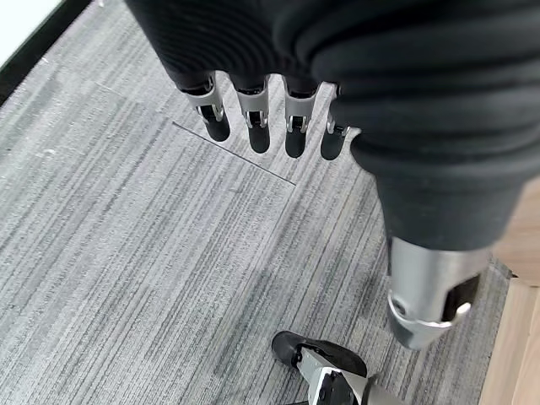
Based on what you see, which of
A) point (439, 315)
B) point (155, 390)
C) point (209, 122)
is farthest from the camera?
point (155, 390)

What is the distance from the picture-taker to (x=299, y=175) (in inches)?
22.52

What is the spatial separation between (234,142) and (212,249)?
237 mm

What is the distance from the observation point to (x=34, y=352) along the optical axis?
1.509 ft

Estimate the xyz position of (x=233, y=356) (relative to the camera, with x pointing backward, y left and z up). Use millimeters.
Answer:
(-488, 79, -258)

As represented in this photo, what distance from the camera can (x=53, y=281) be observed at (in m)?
0.487

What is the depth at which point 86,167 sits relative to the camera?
53.6 cm

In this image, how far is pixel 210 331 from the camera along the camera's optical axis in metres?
0.494

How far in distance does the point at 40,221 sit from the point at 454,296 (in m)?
0.665

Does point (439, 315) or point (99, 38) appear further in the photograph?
point (99, 38)

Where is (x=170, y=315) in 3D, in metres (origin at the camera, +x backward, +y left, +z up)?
(-0.494, 0.197, -0.184)

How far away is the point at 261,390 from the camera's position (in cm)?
48.2

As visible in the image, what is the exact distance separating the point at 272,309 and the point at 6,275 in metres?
0.497

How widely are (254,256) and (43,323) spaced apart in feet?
1.295

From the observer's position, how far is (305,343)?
478mm

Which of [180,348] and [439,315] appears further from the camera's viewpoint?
[180,348]

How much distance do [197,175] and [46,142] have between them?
315mm

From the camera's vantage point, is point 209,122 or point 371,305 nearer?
point 209,122

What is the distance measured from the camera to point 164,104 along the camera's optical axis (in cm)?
57.9

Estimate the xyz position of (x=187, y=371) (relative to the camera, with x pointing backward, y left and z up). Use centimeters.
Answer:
(-47.7, 16.0, -27.9)

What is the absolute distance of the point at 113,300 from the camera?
489 millimetres

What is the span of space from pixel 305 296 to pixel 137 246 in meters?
0.343

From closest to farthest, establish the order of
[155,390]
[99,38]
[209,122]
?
[209,122]
[155,390]
[99,38]
